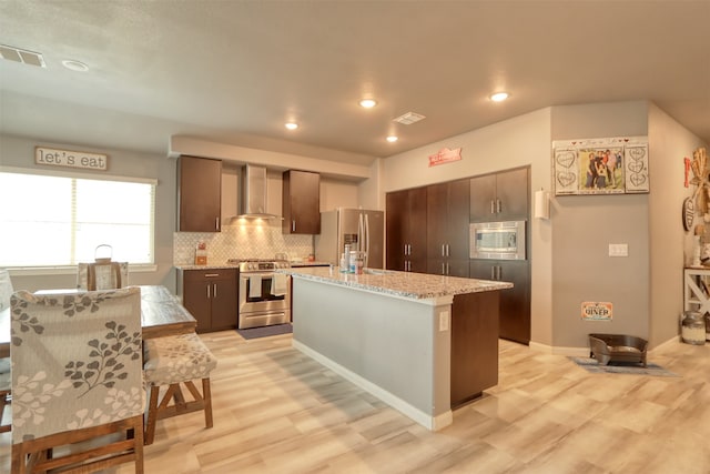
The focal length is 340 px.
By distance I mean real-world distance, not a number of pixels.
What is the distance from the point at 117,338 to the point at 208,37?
2.09 metres

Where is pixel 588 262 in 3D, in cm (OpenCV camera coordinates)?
(252, 28, 370)

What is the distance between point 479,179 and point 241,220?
3.69 meters

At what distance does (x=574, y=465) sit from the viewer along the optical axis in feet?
6.15

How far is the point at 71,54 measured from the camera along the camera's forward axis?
2.68m

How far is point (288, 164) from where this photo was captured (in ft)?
18.0

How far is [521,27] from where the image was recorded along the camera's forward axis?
2350 millimetres

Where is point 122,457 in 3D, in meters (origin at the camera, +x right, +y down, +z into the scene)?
(-1.17, 1.11, 1.72)

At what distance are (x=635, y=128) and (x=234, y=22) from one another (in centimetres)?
397

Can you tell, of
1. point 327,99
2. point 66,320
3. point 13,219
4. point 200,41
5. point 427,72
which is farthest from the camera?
point 13,219

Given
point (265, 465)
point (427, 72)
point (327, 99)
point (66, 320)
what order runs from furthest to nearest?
point (327, 99)
point (427, 72)
point (265, 465)
point (66, 320)

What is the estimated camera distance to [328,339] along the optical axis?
134 inches

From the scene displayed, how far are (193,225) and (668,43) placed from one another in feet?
17.6

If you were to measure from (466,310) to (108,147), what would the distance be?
199 inches

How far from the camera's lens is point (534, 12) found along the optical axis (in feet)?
7.22

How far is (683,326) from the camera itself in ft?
13.8

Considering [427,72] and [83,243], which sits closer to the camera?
[427,72]

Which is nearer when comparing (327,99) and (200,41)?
(200,41)

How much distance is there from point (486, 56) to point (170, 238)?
4.71m

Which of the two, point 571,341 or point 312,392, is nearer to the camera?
point 312,392

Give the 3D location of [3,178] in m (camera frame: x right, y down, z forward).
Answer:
(-4.27, -0.72, 4.17)

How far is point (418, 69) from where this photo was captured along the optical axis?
2939 mm

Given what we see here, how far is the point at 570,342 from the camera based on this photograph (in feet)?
12.2
